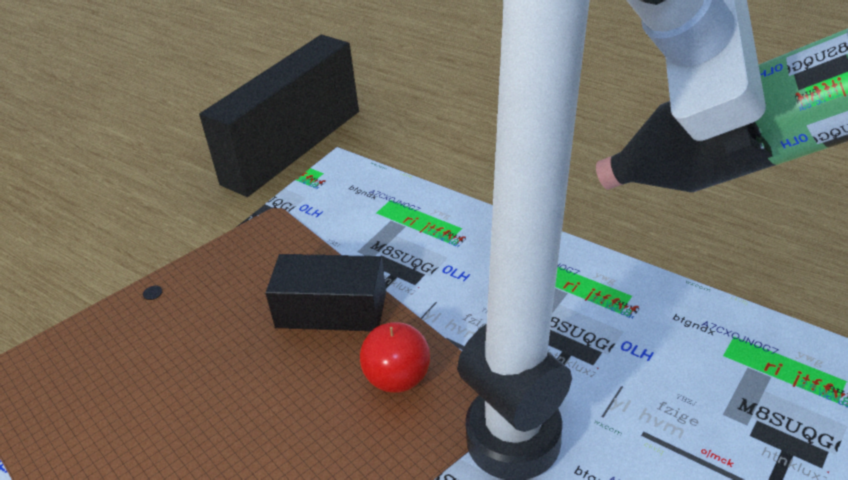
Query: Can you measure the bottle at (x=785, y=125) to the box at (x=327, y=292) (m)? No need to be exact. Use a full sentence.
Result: The estimated distance from the box at (x=327, y=292) to the bottle at (x=785, y=125) is 0.45 meters.
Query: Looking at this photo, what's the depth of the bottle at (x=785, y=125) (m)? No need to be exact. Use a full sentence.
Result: In camera coordinates, the bottle at (x=785, y=125) has a depth of 0.68 meters.
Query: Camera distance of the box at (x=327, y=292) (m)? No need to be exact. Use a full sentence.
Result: The estimated depth of the box at (x=327, y=292) from the camera is 0.84 meters.
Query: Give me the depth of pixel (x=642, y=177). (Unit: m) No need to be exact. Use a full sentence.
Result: In camera coordinates, pixel (x=642, y=177) has a depth of 0.78 meters.
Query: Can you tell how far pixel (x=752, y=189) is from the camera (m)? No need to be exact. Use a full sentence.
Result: The distance from the camera to pixel (x=752, y=189) is 2.31 meters.
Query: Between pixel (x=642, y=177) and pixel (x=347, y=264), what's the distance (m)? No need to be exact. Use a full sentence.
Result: Going straight from pixel (x=642, y=177) to pixel (x=347, y=264) covers 0.31 meters.
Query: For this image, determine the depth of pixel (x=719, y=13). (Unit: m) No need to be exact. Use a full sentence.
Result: Pixel (x=719, y=13) appears at a camera distance of 0.62 meters.
